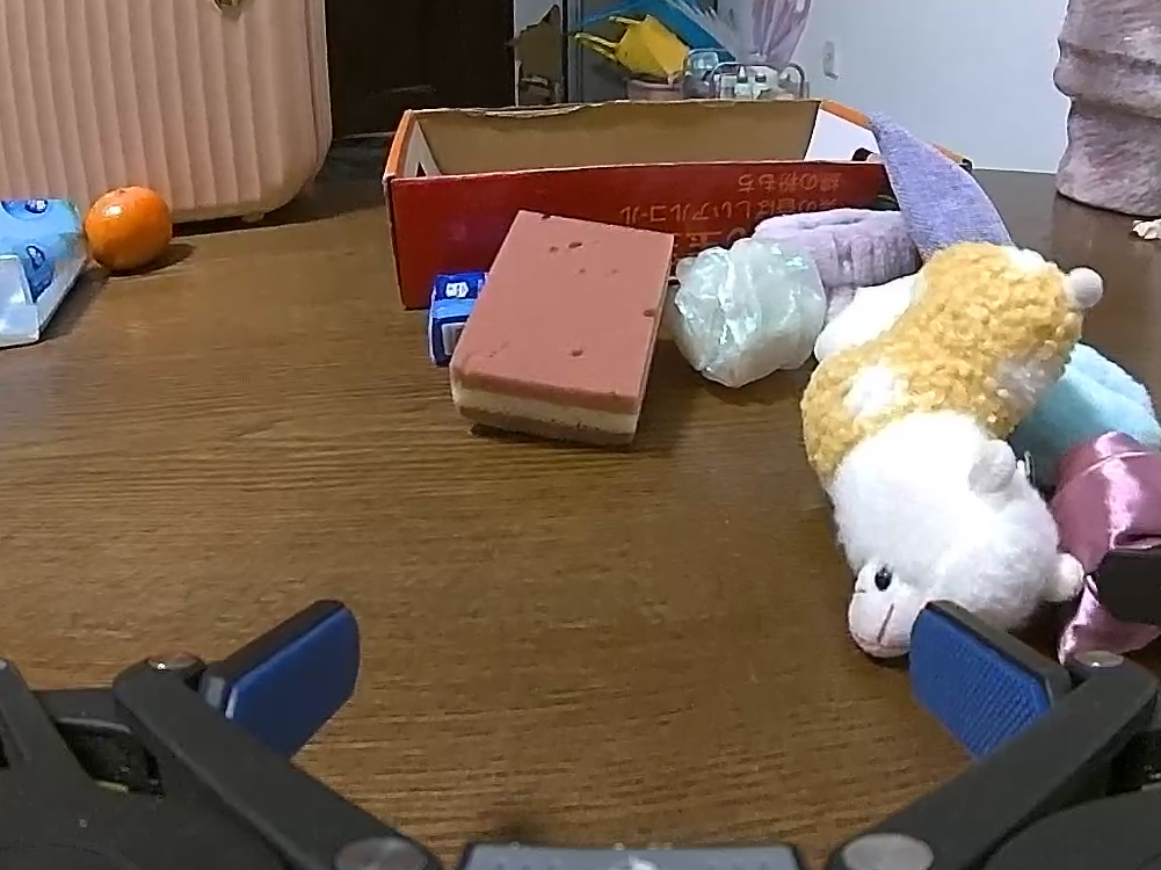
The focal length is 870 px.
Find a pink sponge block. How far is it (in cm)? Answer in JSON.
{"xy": [554, 356], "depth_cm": 31.4}
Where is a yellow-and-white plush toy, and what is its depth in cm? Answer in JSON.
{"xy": [928, 371], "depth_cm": 24.7}
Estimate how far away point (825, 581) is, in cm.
25.8
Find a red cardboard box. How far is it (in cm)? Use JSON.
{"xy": [702, 173], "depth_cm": 43.5}
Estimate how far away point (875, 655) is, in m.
0.223
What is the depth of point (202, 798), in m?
0.069
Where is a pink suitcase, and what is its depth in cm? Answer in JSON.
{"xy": [154, 46], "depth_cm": 50.8}
